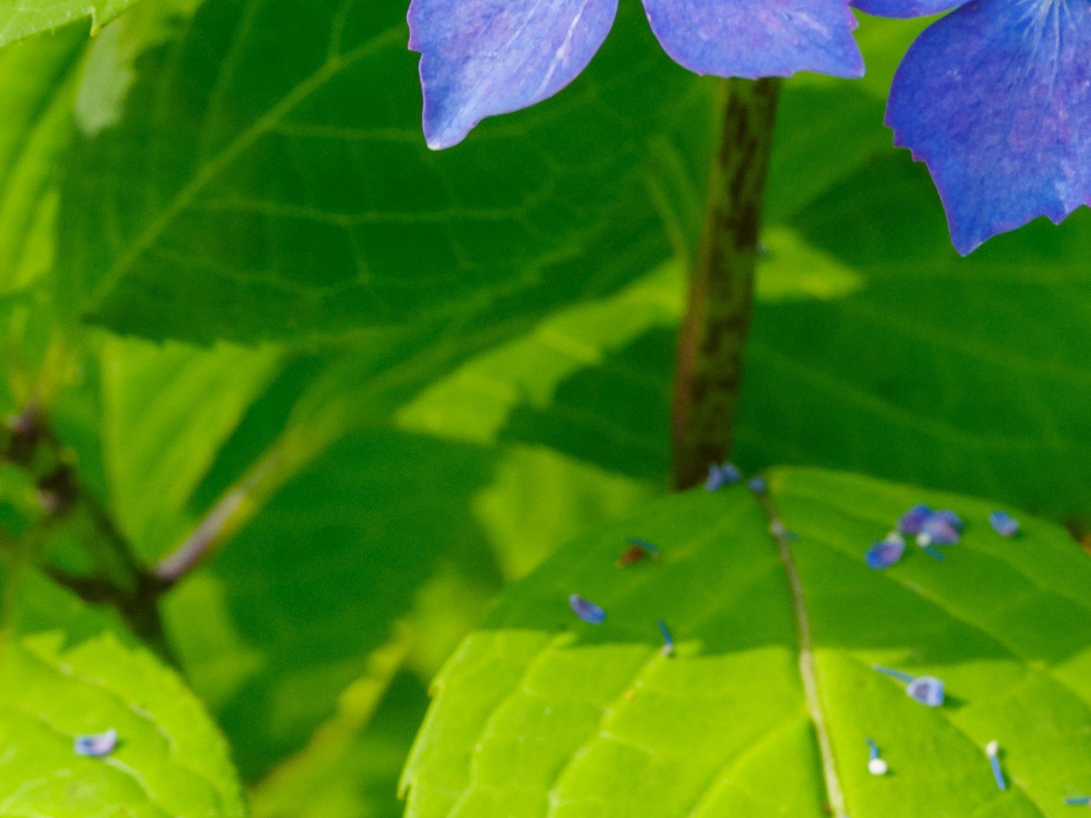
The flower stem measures 5 mm across.
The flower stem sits 278 mm from the camera.
